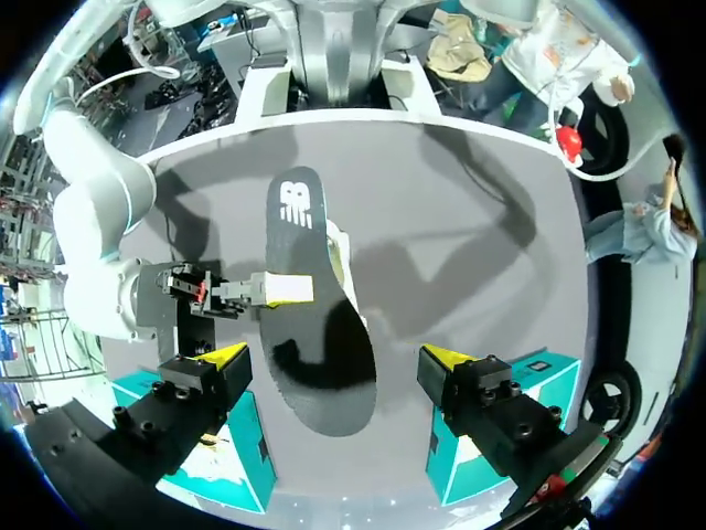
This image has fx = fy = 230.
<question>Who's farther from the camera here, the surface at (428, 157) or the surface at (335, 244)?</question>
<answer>The surface at (428, 157).</answer>
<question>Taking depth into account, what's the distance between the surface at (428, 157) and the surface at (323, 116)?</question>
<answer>27.4 centimeters.</answer>
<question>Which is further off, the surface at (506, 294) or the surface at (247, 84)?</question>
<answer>The surface at (247, 84).</answer>
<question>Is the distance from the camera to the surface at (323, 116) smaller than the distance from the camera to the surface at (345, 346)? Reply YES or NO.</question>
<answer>NO.</answer>
